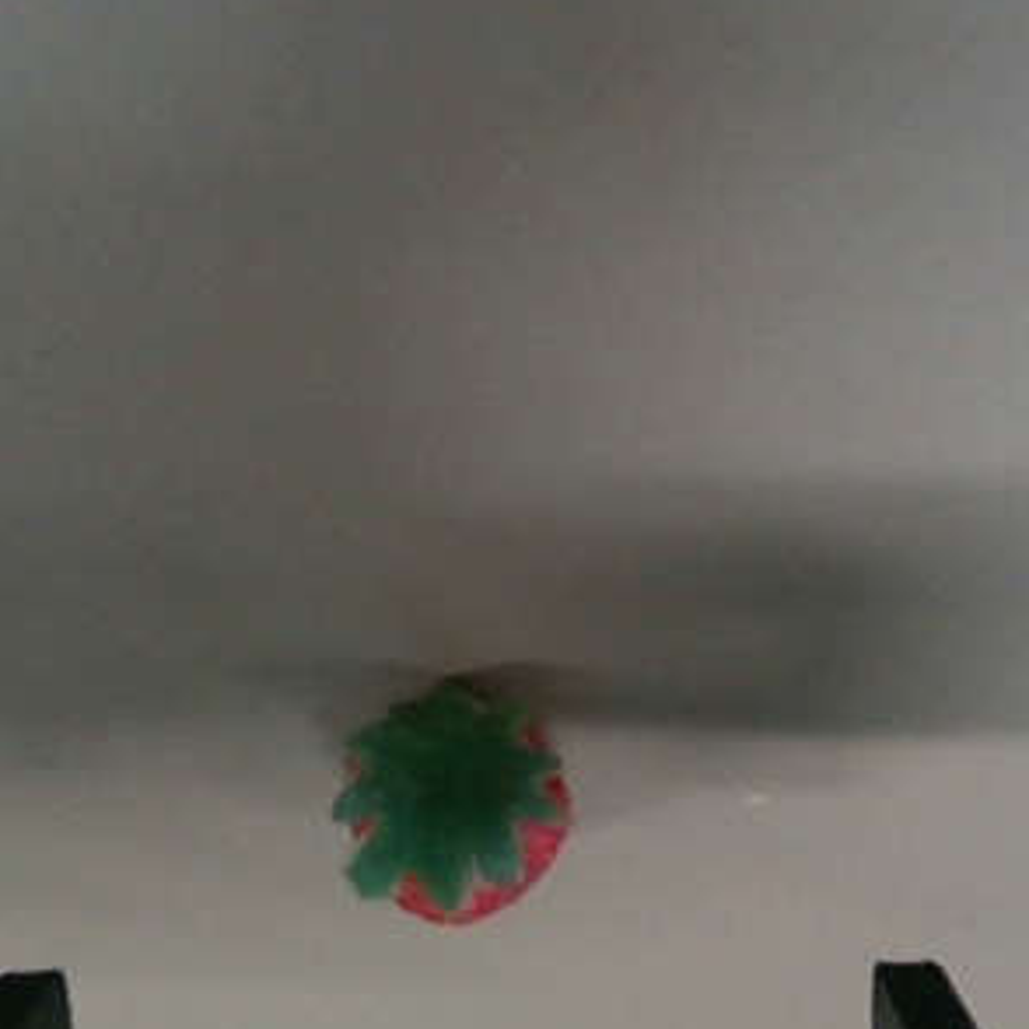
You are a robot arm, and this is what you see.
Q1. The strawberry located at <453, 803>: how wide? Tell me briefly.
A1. 2.9 cm, roughly.

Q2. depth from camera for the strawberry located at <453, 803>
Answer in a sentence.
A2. It's roughly 18.4 cm from the lens.

